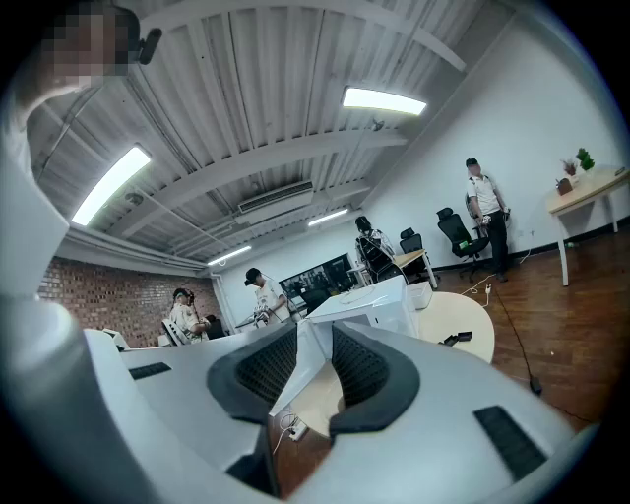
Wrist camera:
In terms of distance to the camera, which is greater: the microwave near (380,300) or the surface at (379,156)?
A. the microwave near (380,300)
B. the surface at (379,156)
B
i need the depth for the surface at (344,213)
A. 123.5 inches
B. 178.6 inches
B
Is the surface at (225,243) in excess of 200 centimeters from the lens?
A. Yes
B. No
A
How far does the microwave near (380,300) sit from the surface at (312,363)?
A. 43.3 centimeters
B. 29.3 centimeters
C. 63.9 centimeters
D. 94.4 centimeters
A
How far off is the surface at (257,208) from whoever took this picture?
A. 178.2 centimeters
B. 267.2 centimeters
B
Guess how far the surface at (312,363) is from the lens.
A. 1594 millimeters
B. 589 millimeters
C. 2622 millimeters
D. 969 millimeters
B
